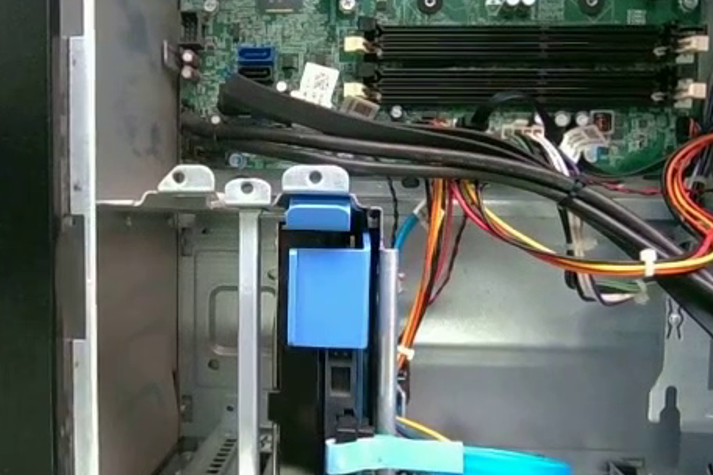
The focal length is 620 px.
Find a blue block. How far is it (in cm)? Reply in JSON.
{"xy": [329, 278], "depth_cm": 16.3}
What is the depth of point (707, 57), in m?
0.276
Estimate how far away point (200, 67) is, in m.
0.300
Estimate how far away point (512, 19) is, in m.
0.288
